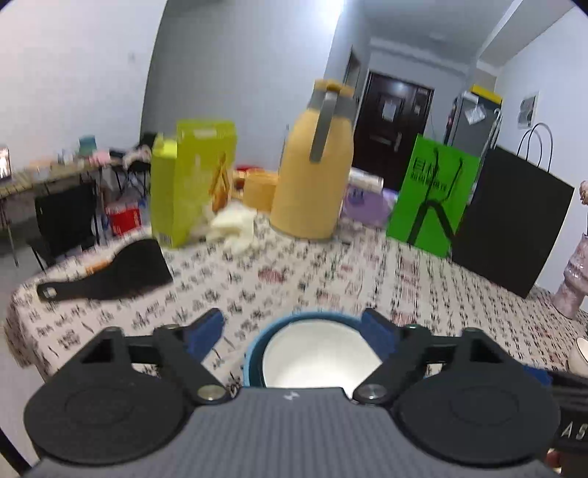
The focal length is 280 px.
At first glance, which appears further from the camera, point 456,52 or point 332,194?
point 456,52

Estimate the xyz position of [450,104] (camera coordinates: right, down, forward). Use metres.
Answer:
(2.832, -2.527, 3.882)

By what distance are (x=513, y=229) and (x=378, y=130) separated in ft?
15.337

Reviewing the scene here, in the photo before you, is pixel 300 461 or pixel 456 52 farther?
pixel 456 52

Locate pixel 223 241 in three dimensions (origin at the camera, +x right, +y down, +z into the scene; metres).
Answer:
(-0.124, -0.006, 0.485)

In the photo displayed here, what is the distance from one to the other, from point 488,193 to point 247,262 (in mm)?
606

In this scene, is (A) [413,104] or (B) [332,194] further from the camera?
(A) [413,104]

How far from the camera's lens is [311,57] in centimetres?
249.5

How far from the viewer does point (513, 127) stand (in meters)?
1.921

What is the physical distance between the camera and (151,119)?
3477mm

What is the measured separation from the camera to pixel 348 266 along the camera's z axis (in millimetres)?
515

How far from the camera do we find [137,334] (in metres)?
0.264

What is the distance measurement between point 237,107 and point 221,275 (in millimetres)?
3151

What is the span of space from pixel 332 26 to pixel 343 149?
111.85 inches

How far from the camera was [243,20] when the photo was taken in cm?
252.8

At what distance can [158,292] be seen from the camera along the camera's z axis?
0.335 m

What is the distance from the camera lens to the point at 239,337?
0.304 meters

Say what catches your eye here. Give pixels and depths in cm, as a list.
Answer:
- blue bowl (253, 357): 19.7 cm
